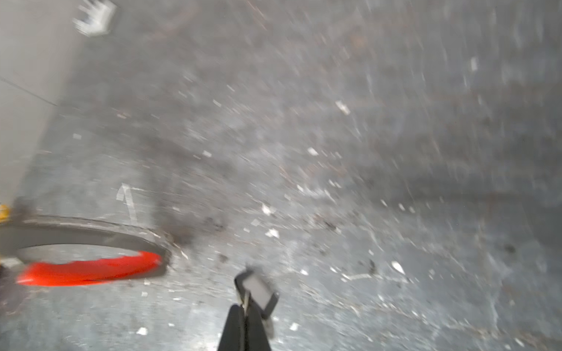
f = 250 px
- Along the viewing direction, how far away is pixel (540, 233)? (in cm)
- Approx. 20.0 centimeters
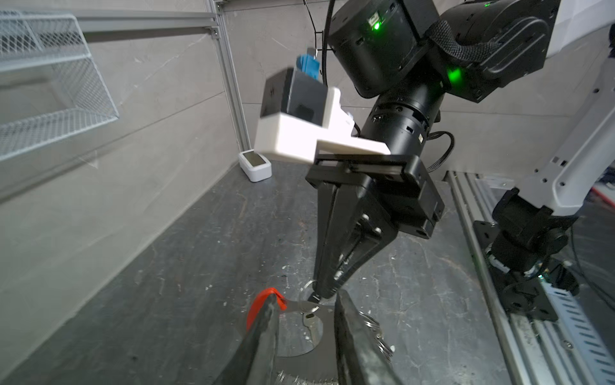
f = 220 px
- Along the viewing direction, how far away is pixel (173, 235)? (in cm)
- Approx. 53.6 centimeters
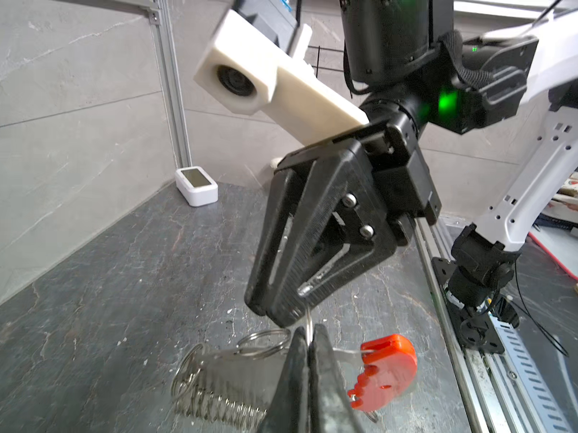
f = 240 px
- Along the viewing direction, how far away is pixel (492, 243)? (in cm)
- Approx. 35.7 centimeters
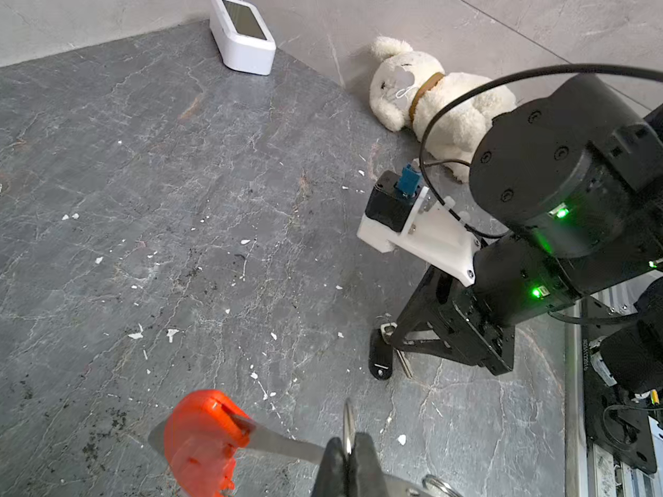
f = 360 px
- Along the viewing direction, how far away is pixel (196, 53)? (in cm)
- Approx. 56.4 centimeters
